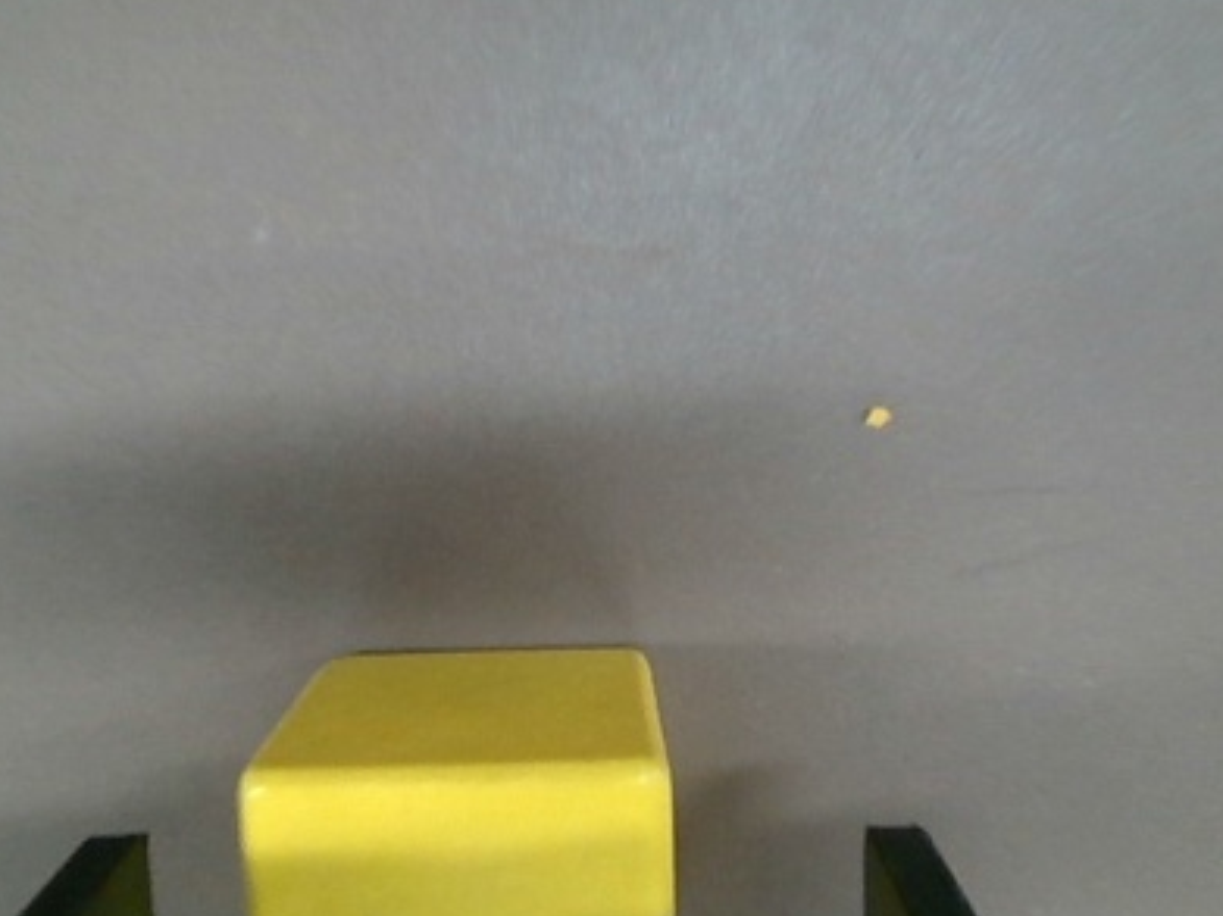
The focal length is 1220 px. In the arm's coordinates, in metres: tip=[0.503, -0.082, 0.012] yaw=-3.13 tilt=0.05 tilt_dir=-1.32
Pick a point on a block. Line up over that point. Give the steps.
Block: at (461, 892)
Where the gripper would land: (510, 854)
Error right in the image: about -0.004 m
Error up in the image: about 0.009 m (as if seen from straight overhead; perspective puts the point's pixel below the landing spot)
Image right, in the arm's axes = (cos(yaw), sin(yaw)) = (cos(-3.13), sin(-3.13)) = (-1.000, -0.012)
Image up, in the arm's axes = (-sin(yaw), cos(yaw)) = (0.012, -1.000)
Move = error right * image right + error up * image up = -0.004 * (-1.000, -0.012) + 0.009 * (0.012, -1.000) = (0.004, -0.009) m
New position = tip + move = (0.503, -0.082) + (0.004, -0.009) = (0.507, -0.091) m
Length of the move = sqrt(0.004^2 + (-0.009)^2) = 0.010 m
Lined up before the move (within 0.02 m)? 0.010 < 0.02, so yes
